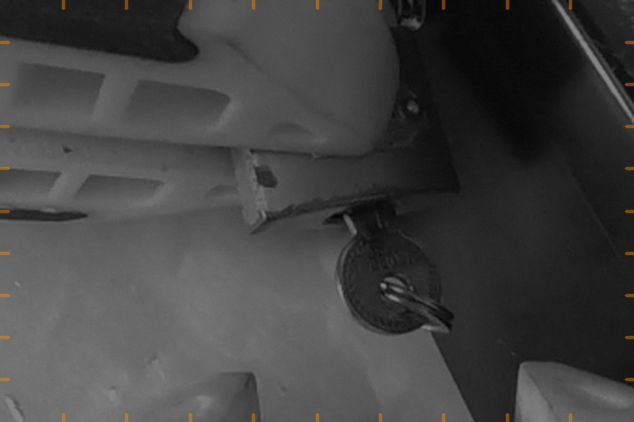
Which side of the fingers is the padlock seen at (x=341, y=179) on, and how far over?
left by 0.6 cm
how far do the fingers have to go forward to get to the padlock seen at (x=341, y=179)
1.3 cm
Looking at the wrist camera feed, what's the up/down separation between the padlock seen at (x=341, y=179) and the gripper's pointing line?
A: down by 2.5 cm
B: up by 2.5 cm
B
